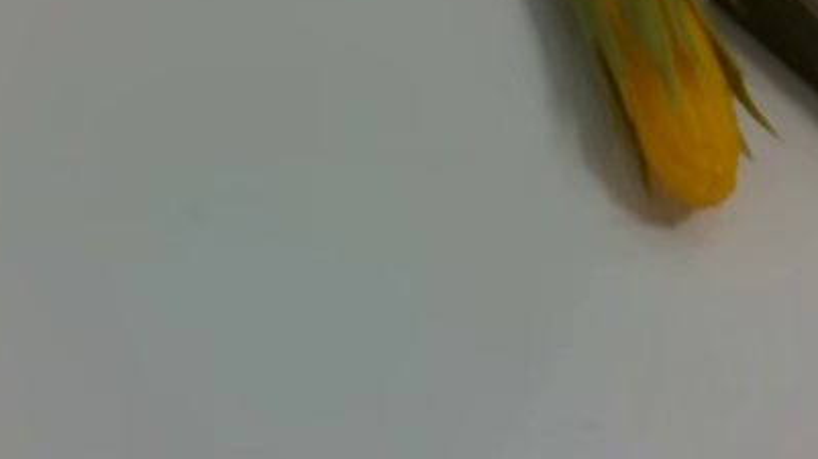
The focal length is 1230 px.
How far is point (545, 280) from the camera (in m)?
0.491
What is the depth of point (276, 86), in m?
0.564
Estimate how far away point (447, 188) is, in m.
0.523
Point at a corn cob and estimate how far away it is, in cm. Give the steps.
Pixel: (647, 47)
Endpoints: (597, 59), (699, 8)
Apparent size = √((699 − 597)² + (59 − 8)²) = 114 px
Real size ≈ 4.7 cm
Distance = focal length × real size / apparent size = 1230 × 4.7 / 114 = 50.7 cm
